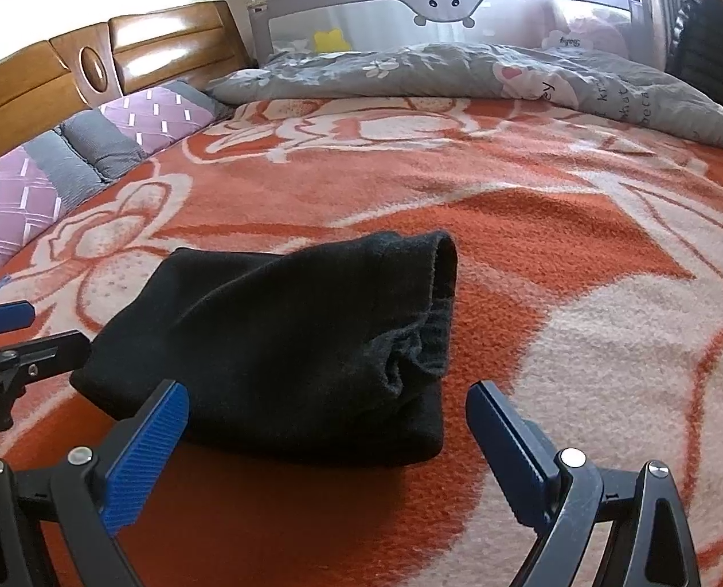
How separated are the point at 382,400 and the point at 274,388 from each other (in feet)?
0.193

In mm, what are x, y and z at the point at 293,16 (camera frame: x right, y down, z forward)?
(-302, -1385, 1337)

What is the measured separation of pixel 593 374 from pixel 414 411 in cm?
13.9

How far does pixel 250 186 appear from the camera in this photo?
1.725 ft

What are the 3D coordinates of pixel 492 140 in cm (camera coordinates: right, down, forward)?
(23.6, -26.4, 54.9)

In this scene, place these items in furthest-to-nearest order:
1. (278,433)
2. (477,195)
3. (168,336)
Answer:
(477,195) > (168,336) > (278,433)

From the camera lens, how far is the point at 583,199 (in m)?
0.368

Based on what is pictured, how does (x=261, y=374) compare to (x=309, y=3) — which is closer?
(x=261, y=374)

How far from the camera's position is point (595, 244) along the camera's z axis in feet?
0.995

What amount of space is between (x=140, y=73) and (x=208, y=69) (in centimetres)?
39.3

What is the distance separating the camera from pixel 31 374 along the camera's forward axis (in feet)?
0.320

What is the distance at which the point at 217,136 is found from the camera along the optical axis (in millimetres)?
902

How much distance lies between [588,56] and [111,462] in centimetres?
144.4

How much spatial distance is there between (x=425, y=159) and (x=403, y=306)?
16.10 inches

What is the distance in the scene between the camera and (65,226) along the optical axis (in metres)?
0.604

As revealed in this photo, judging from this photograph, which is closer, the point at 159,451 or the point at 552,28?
the point at 159,451

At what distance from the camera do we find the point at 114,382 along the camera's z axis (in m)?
0.170

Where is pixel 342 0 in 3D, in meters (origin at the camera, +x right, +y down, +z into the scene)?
(-0.047, -1.355, 1.217)

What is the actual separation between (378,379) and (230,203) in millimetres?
442

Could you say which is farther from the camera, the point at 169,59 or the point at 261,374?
the point at 169,59

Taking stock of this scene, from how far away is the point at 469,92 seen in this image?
773 millimetres

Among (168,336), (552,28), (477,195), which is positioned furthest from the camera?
(552,28)

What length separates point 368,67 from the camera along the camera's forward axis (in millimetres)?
841
